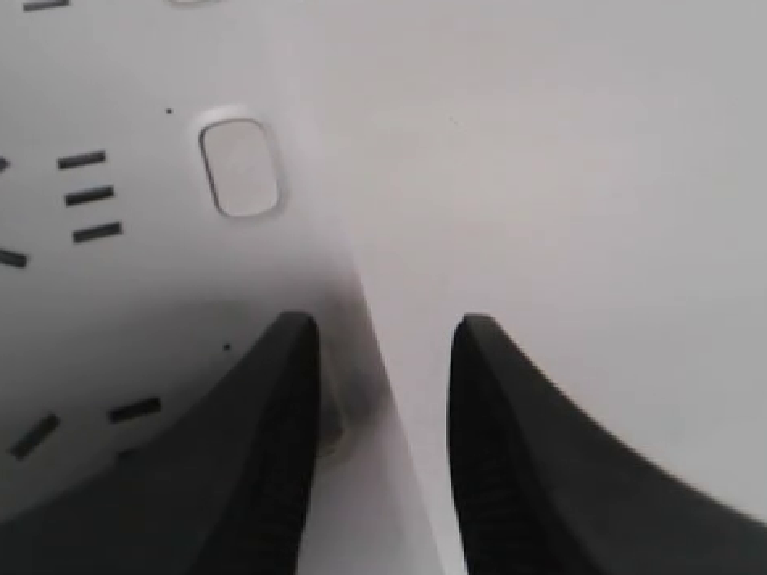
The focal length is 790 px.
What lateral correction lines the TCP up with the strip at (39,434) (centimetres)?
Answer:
5 to the left
